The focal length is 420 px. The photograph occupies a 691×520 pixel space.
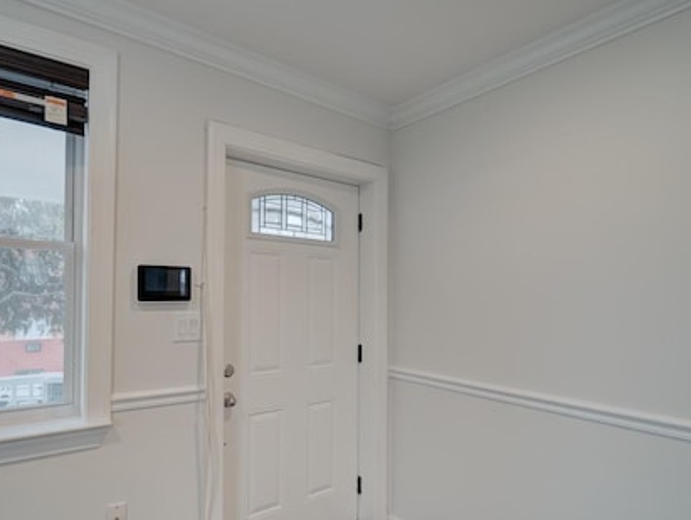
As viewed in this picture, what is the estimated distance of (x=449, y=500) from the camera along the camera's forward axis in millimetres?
2195

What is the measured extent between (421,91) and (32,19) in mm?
1850

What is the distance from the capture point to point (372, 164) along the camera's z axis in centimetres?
261

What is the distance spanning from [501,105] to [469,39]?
0.36 metres

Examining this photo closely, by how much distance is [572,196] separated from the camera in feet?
6.24

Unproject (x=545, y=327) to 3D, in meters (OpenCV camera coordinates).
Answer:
(0.89, 0.31, 1.92)

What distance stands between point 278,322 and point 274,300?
12 centimetres

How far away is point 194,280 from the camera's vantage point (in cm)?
186

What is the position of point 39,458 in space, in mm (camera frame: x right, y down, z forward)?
(-1159, 752, 1436)

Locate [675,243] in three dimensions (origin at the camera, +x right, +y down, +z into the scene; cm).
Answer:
(119, -5, 162)

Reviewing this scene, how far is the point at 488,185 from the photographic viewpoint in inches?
86.8

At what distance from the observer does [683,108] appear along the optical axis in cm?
164

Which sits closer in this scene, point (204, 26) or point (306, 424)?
point (204, 26)

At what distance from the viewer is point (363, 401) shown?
2558 millimetres

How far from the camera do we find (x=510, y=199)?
211cm

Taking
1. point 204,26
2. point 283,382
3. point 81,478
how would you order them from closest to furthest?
point 81,478
point 204,26
point 283,382

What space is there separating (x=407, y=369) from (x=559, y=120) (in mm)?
1478

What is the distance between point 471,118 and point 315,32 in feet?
3.02

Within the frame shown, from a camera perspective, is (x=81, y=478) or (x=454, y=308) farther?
(x=454, y=308)

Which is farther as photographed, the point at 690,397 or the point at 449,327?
the point at 449,327

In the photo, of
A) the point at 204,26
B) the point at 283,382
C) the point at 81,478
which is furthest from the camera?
the point at 283,382

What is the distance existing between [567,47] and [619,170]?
60cm

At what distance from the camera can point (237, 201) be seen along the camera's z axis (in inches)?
83.9
